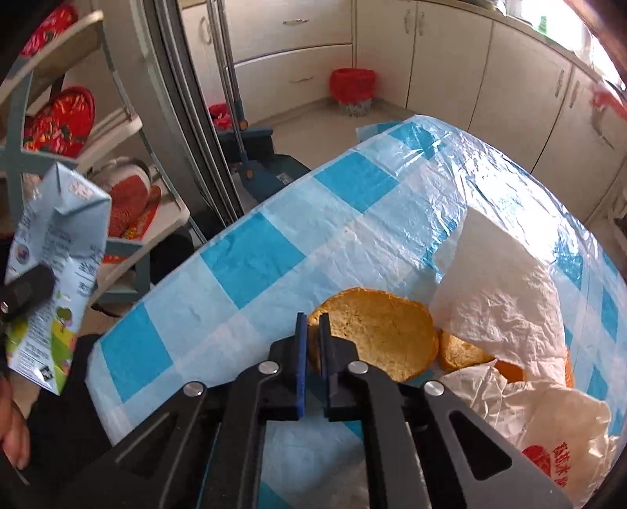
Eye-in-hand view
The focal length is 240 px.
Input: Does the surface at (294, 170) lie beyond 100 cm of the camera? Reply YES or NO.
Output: NO.
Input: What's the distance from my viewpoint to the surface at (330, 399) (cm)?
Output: About 6.8 cm.
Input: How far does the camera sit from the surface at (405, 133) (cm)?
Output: About 23.6 cm.
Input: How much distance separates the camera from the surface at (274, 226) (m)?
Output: About 0.173 m.
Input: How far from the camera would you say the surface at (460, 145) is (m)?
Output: About 0.230 m.
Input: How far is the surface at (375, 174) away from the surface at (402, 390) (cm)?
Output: About 17.9 cm.
